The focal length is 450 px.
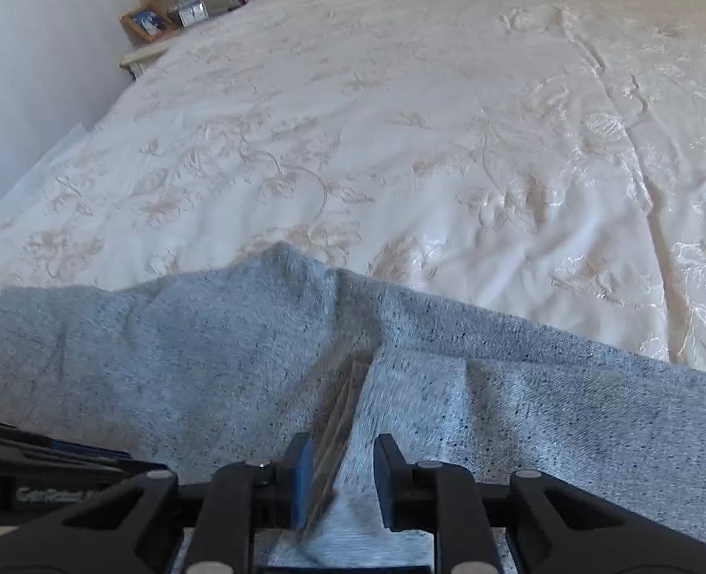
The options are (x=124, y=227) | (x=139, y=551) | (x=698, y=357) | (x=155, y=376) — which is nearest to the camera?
(x=139, y=551)

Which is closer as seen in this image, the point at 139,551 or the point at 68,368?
the point at 139,551

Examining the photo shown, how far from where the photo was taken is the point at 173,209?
0.436 metres

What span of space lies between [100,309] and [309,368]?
0.201 meters

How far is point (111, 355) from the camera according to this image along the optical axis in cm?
30.1

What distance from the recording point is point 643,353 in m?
0.224

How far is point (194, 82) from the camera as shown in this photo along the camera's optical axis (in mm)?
721

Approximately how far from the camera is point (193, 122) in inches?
22.79

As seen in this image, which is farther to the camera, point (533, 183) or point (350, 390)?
point (533, 183)

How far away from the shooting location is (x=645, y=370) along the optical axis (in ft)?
0.698

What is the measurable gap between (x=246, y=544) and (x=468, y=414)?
181mm

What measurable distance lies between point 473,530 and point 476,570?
0.038 feet

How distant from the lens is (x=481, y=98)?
46.1 centimetres

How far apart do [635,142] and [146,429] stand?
0.480 meters

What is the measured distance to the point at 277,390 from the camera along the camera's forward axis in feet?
0.848

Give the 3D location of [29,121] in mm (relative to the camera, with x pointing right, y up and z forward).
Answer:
(-1095, 608, 1193)

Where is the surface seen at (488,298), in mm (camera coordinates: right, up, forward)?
(84, -6, 272)

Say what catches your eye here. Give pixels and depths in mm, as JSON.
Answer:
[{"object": "grey pants", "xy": [235, 373], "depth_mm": 271}, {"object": "bed", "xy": [453, 118], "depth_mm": 438}]
